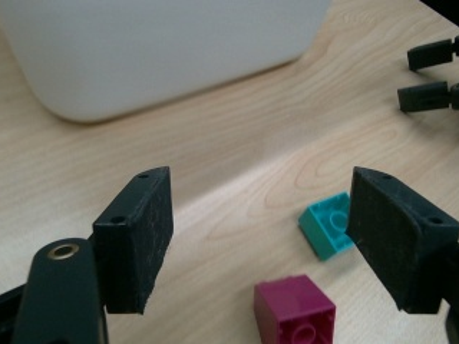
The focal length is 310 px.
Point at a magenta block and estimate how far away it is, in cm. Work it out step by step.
Position in the image: (294, 311)
Edge pixels: (254, 309), (334, 309)
Apparent span = 334 - 254 = 80 px
Actual span ~ 4.1 cm
Depth = focal length * actual span / apparent span = 310 * 4.1 / 80 = 15.9 cm
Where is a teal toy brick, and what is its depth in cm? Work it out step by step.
Position in the image: (323, 220)
Edge pixels: (319, 202), (344, 249)
Apparent span = sqrt((344 - 319)**2 + (249 - 202)**2) = 53 px
Actual span ~ 3.1 cm
Depth = focal length * actual span / apparent span = 310 * 3.1 / 53 = 18.1 cm
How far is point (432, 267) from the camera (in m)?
0.069
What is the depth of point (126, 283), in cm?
7.2
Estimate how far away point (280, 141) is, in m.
0.245
